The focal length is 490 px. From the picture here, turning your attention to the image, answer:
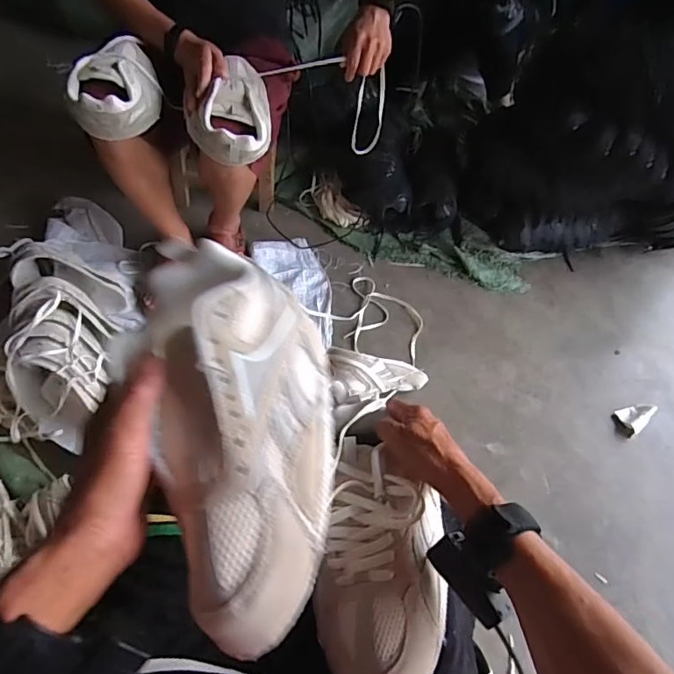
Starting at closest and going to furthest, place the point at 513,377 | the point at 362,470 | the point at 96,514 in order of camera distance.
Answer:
the point at 96,514 → the point at 362,470 → the point at 513,377

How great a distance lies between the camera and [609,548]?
1.086 metres

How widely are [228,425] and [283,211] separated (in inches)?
56.24

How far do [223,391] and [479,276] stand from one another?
4.358ft

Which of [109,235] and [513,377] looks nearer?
[513,377]

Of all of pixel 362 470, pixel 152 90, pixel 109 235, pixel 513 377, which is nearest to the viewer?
pixel 362 470

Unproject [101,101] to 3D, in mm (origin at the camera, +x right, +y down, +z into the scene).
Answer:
(-404, -404, 840)

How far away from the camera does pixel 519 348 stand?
1367mm

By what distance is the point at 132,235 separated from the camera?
5.949 ft

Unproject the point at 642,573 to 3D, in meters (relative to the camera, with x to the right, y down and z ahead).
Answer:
(0.670, 0.518, 1.073)

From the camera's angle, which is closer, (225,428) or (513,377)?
(225,428)

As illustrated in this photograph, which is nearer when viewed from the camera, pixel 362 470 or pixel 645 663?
pixel 645 663

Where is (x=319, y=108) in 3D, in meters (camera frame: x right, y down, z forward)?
(-0.060, -0.768, 1.644)

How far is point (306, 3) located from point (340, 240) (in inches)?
43.85

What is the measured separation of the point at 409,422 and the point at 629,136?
1.092m

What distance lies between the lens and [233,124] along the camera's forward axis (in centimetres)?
90.8

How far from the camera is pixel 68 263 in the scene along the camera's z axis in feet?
4.161

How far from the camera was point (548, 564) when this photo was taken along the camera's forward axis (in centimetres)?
34.1

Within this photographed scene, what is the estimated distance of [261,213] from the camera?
154.5 centimetres

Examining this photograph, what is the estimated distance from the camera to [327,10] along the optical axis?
198.2 cm

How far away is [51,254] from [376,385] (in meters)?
0.883

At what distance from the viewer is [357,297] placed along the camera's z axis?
1.401 metres

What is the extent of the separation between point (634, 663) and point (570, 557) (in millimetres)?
879
